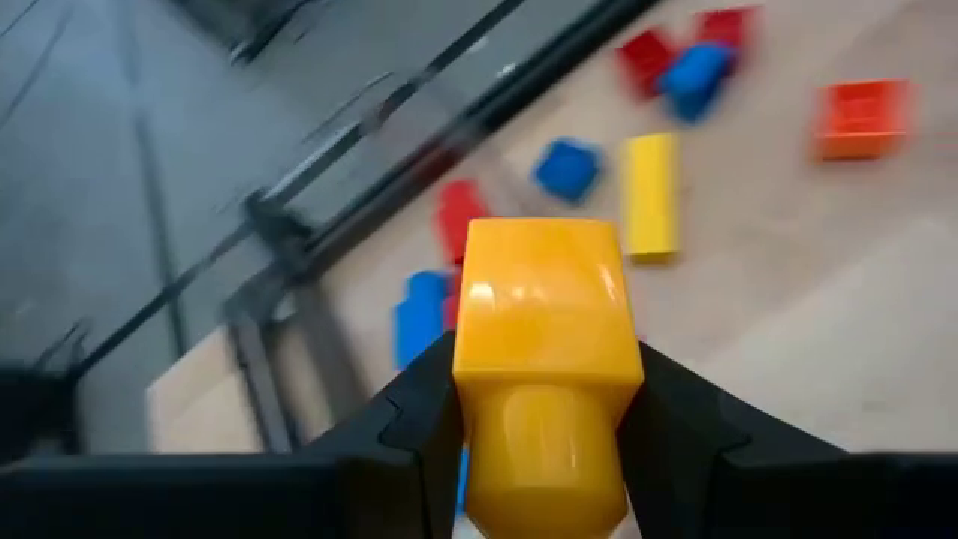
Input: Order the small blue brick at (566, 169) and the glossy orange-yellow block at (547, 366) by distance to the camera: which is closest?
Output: The glossy orange-yellow block
